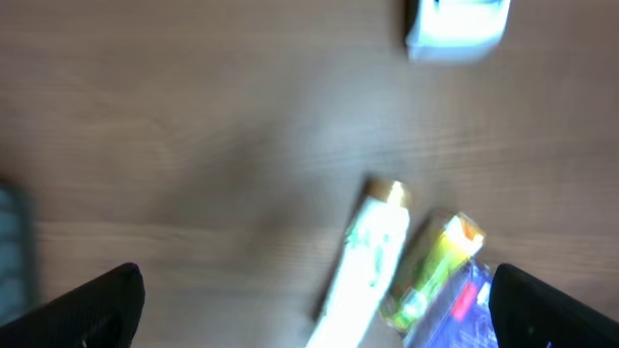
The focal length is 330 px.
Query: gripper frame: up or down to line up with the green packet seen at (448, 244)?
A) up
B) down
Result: B
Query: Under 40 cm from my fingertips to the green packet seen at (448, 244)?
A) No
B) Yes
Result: B
